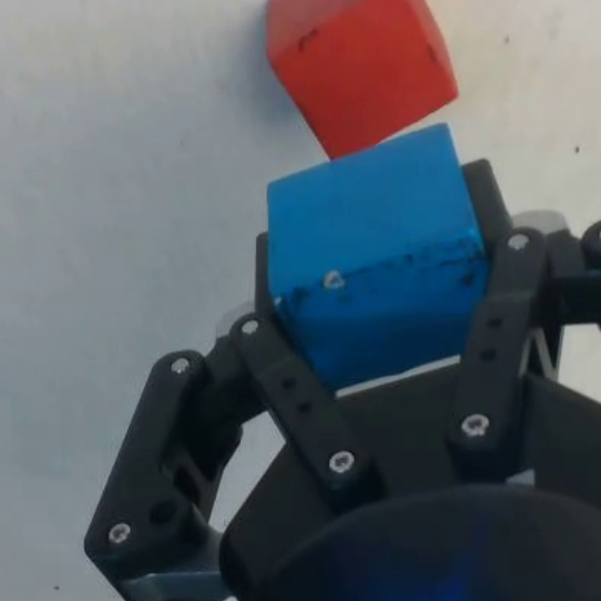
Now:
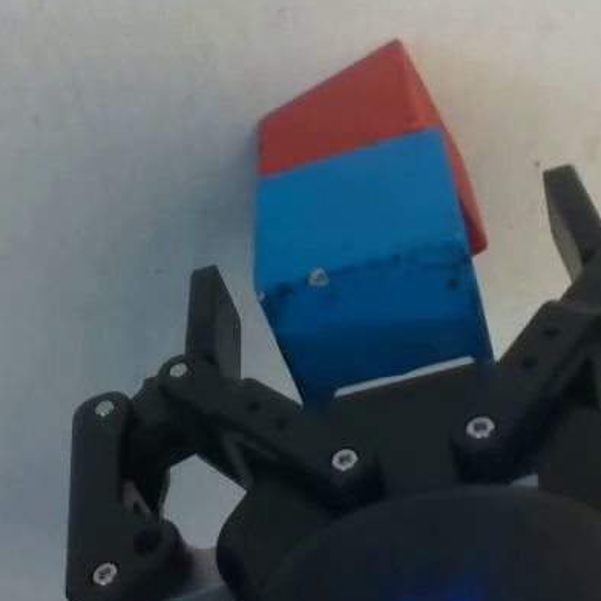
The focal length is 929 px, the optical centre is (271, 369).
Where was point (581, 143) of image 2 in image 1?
[546, 19]
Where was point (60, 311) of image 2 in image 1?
[97, 182]
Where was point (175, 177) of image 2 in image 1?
[197, 52]
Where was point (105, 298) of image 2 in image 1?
[135, 168]
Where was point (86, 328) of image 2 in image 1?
[119, 198]
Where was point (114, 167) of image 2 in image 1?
[145, 43]
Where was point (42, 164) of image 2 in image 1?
[84, 40]
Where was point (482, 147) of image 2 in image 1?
[460, 25]
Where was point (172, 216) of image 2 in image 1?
[194, 90]
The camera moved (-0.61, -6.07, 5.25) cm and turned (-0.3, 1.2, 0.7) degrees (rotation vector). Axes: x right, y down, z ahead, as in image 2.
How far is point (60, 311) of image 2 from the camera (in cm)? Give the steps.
Match in image 1: (97, 182)
Lens distortion: small
With the camera's turn undone = (97, 182) rotated by (0.3, -1.2, -0.7) degrees = (74, 178)
Shift in y = 178 - 311 = -133 px
Pixels from centre = 178 - 369 = -191 px
Depth = (focal length * move down - pixels from centre * move ahead) / shift = (929 * (-6.07) - (-191) * 5.25) / (-133) = (-5639.03 - (-1002.75)) / (-133) = -4636.28 / (-133) = 34.9 cm
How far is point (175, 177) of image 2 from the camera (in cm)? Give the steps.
Match in image 1: (197, 52)
Lens distortion: small
With the camera's turn undone = (197, 52) rotated by (0.3, -1.2, -0.7) degrees = (173, 47)
Shift in y = 47 - 177 = -130 px
Pixels from centre = 47 - 369 = -322 px
Depth = (focal length * move down - pixels from centre * move ahead) / shift = (929 * (-6.07) - (-322) * 5.25) / (-130) = (-5639.03 - (-1690.5)) / (-130) = -3948.53 / (-130) = 30.4 cm
